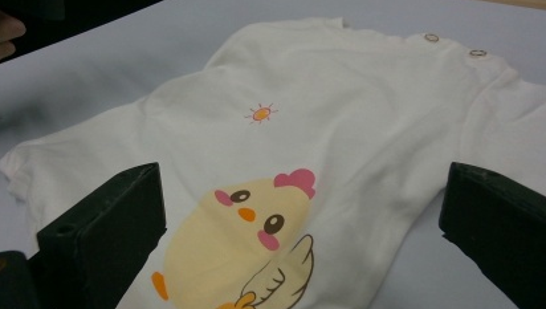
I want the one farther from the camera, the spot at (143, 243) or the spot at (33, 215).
the spot at (33, 215)
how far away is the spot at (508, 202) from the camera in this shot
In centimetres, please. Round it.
~7 centimeters
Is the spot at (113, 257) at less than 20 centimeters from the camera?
yes
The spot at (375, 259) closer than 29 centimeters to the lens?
yes
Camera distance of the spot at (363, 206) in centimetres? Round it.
~16 centimeters
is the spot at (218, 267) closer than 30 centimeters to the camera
yes
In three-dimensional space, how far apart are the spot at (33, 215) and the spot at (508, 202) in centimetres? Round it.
~25 centimeters
